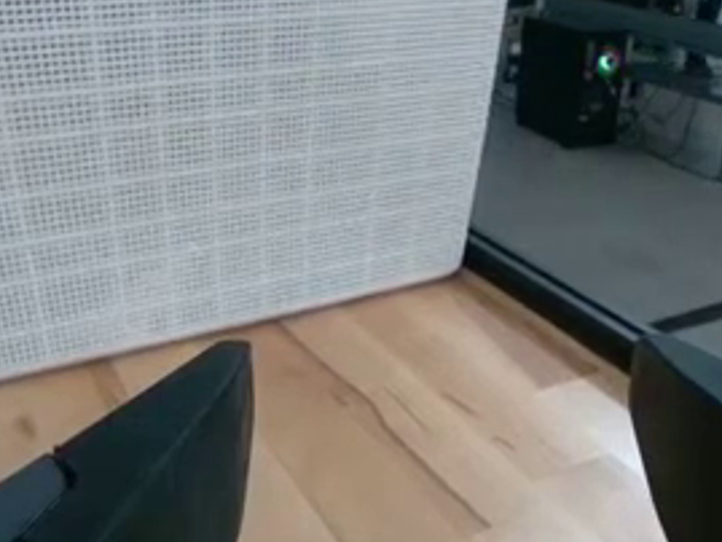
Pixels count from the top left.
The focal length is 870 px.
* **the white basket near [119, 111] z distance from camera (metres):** 0.4
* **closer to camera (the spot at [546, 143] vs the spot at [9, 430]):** spot at [9, 430]
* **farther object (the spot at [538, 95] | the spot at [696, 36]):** spot at [538, 95]
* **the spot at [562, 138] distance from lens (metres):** 3.6
